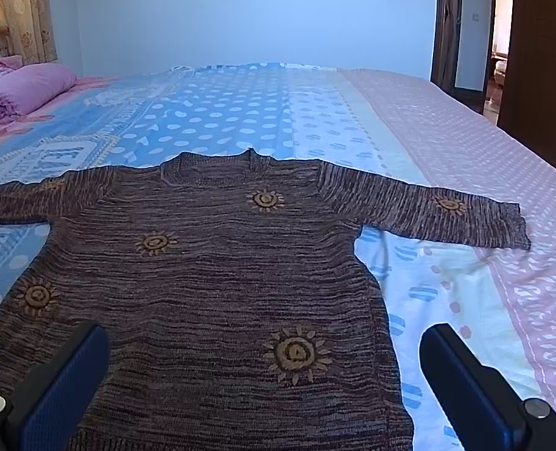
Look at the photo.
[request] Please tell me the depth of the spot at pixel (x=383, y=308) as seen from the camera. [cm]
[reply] 33.9 cm.
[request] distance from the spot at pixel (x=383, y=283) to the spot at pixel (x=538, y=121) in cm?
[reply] 268.2 cm.
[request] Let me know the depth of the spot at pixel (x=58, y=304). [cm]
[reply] 33.7 cm.
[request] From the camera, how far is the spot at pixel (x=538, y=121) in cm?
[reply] 218.6 cm.
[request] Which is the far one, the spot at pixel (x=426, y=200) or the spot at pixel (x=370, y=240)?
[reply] The spot at pixel (x=426, y=200).
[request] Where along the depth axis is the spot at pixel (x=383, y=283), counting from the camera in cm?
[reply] 37.5 cm.
